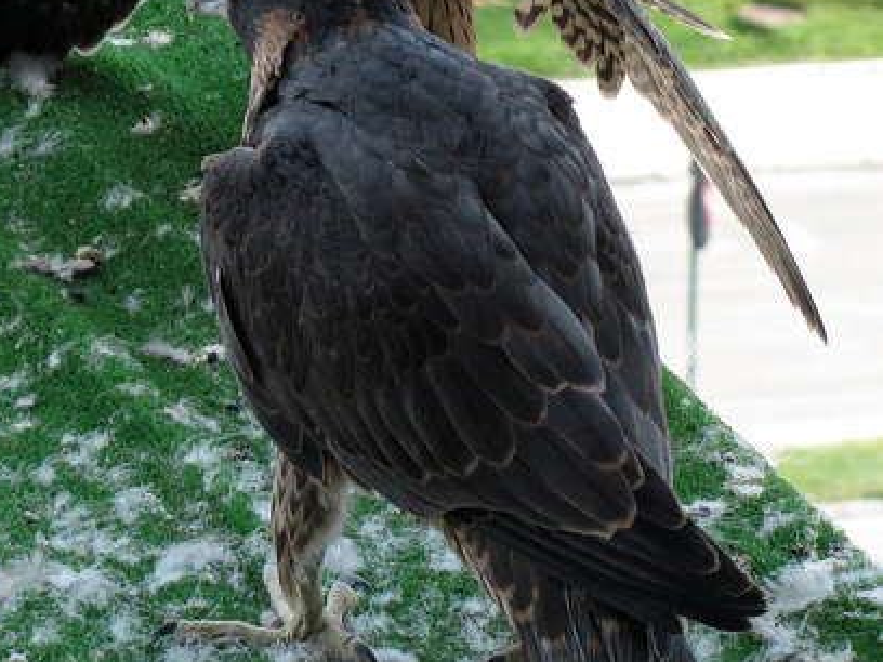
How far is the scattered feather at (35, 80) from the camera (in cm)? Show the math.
Edges: (8, 67), (62, 67)
Real span ≈ 12.3 cm
Apparent span = 62 − 8 = 54 px
Focal length ≈ 1890 px
Distance = focal length × real span / apparent span = 1890 × 12.3 / 54 = 430.5 cm
